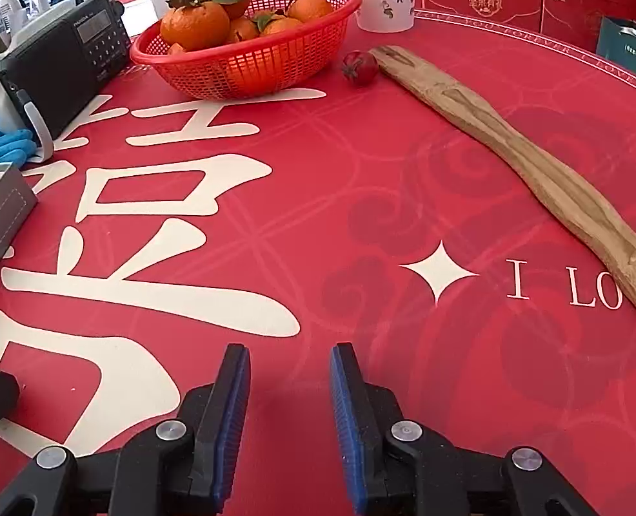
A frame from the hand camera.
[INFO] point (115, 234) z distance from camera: 187 millimetres.
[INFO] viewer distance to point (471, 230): 159 millimetres.
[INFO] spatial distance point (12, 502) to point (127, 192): 191 millimetres.
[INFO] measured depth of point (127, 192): 208 millimetres.
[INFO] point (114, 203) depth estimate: 204 millimetres.
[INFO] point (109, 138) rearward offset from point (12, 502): 210 millimetres.
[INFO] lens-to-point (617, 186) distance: 164 millimetres.
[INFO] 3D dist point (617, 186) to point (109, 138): 327 millimetres.
